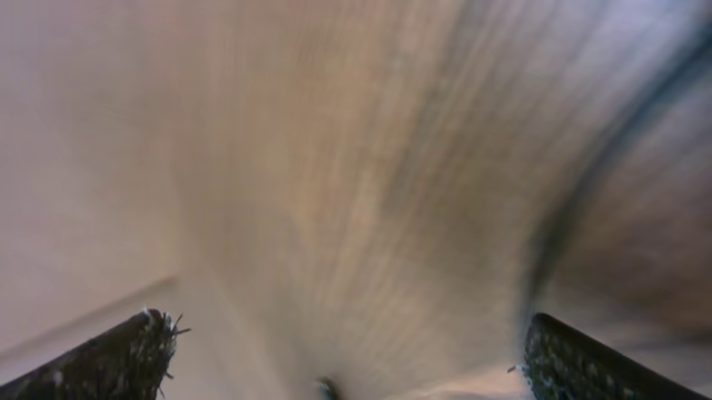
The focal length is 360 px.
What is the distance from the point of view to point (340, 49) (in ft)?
0.458

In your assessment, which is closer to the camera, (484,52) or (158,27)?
(484,52)

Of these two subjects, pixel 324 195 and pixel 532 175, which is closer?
pixel 532 175

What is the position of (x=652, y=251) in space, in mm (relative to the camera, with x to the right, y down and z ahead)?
(72, 13, 86)

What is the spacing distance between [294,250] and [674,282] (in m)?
0.191

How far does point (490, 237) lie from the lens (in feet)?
0.392

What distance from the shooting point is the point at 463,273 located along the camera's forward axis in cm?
13.4

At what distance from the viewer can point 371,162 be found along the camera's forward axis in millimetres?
150

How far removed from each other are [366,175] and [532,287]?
0.249ft

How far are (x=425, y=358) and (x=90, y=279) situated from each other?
61.4cm

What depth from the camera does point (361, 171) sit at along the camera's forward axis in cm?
15.7

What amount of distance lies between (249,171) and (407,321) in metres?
0.143

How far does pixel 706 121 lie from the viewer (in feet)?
0.234

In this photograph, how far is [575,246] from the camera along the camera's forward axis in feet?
0.326

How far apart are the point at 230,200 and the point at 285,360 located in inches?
6.42

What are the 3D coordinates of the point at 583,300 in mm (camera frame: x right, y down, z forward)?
(66, 29, 103)

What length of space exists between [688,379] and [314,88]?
0.510ft

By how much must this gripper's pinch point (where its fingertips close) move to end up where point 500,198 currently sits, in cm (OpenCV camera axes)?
(4.6, -3.5, 1.7)

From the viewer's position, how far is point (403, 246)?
154 mm

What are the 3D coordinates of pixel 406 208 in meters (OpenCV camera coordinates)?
(0.021, 0.004, 0.144)

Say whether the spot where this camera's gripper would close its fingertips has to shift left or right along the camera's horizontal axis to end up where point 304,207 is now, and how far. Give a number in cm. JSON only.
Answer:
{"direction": "left", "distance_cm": 2.7}

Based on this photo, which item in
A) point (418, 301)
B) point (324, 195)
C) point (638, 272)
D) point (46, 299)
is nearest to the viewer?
point (638, 272)

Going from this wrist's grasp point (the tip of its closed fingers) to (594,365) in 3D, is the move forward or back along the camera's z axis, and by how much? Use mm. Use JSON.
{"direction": "back", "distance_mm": 25}

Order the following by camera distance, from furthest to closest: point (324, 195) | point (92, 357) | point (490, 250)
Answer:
point (324, 195) → point (490, 250) → point (92, 357)

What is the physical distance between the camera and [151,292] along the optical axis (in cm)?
72.2

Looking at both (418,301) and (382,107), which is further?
(418,301)

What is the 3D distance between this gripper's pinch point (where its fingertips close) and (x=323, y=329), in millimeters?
164
